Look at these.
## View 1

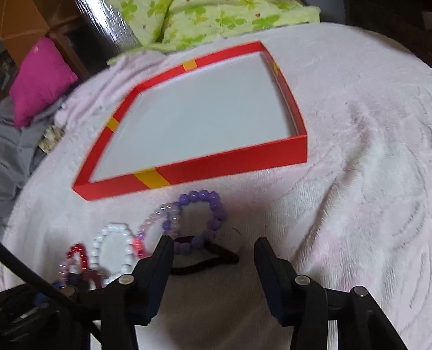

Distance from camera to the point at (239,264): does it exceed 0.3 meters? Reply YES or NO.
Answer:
NO.
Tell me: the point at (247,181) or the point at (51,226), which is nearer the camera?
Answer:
The point at (247,181).
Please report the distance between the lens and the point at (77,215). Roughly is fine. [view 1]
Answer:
Approx. 0.23 meters.
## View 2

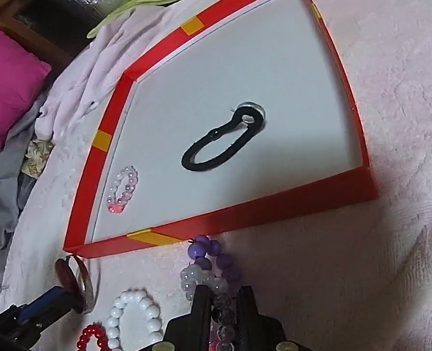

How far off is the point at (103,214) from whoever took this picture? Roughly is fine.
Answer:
Approx. 0.27 meters.
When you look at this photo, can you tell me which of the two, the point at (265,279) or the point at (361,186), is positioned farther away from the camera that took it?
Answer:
The point at (265,279).
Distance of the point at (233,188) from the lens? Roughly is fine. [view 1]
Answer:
Approx. 0.17 meters.
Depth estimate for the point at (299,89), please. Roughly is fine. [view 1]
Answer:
Approx. 0.23 meters.
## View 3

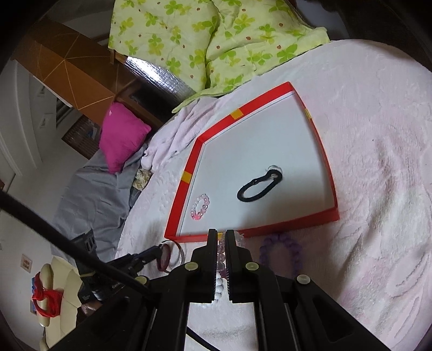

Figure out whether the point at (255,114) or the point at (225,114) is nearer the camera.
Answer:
The point at (255,114).
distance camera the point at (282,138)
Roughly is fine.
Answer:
Approx. 0.23 meters.
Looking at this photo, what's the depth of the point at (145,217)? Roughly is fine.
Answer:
Approx. 0.49 meters.
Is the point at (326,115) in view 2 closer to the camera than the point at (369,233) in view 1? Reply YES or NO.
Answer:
NO.
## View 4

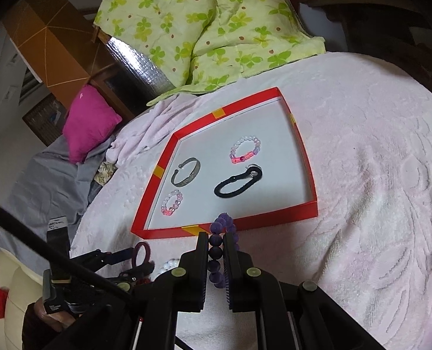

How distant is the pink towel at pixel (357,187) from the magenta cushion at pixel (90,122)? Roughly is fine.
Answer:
Approx. 1.03 meters.
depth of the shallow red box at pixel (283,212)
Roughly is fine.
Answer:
Approx. 0.16 meters.
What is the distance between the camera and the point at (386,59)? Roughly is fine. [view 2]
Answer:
Approx. 0.16 meters.
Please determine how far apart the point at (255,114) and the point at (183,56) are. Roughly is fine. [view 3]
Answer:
Approx. 0.69 meters.
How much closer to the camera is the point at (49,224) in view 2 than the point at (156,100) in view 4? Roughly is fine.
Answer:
0.36 meters.
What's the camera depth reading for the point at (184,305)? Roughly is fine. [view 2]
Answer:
Approx. 0.16 meters.
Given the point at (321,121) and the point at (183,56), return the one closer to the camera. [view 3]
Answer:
The point at (321,121).
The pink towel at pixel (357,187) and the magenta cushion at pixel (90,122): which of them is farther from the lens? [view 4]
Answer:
The magenta cushion.
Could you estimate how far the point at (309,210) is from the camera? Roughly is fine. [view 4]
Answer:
Approx. 0.15 meters.
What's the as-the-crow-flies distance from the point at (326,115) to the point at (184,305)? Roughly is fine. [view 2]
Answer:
Approx. 0.14 meters.
